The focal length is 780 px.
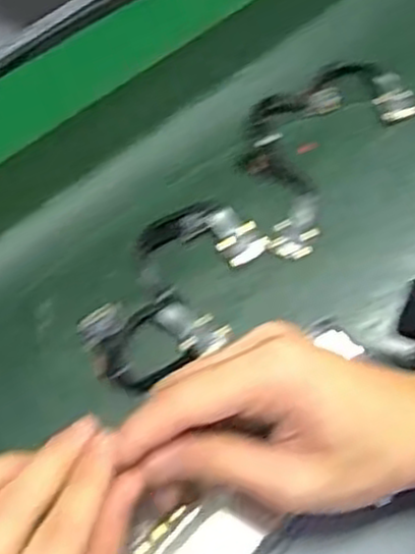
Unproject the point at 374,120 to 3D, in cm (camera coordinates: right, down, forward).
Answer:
(10.7, -10.0, 49.5)

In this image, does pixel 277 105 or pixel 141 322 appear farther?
pixel 277 105

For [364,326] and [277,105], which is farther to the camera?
[277,105]

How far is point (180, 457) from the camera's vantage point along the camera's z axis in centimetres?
31.3

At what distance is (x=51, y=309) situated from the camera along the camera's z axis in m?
0.431

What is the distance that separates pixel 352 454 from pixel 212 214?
0.192 metres

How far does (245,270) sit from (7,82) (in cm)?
29.7

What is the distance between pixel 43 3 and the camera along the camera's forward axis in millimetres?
529

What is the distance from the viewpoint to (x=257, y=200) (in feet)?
1.554

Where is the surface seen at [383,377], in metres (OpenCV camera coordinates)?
(0.074, 0.042, 0.330)

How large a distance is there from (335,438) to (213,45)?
33.4 centimetres

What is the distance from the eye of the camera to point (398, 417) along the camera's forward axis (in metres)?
0.324

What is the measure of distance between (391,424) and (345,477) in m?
0.029

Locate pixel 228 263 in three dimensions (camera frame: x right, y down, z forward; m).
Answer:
(0.012, -0.008, 0.455)

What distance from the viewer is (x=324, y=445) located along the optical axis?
0.312 m

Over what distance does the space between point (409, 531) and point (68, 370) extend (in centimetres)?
18.9

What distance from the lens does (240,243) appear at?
1.507 feet

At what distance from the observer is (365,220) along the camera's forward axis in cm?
46.5

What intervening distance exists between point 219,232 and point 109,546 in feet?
0.691

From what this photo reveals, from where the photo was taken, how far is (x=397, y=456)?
0.319 m
